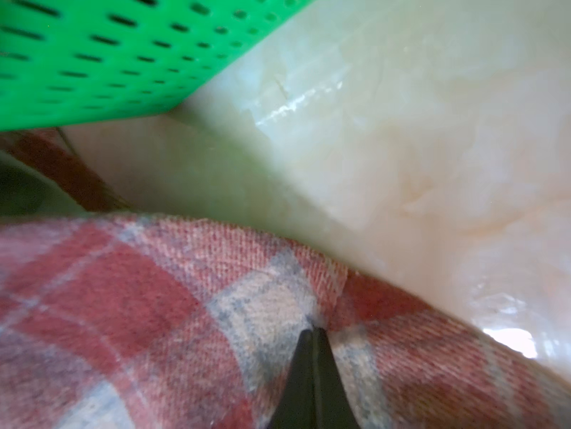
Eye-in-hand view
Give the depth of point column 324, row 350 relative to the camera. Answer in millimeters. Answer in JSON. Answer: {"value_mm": 80}
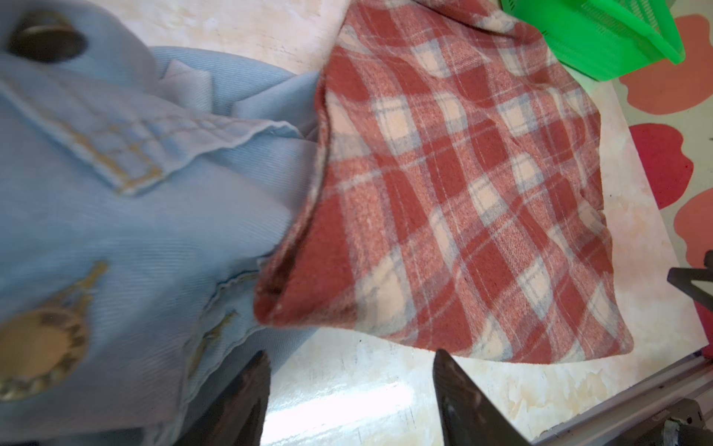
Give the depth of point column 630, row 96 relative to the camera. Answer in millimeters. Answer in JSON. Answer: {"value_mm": 574}
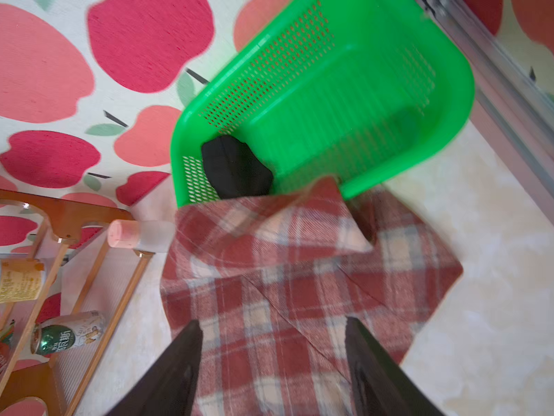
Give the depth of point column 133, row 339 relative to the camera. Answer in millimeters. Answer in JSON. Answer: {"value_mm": 515}
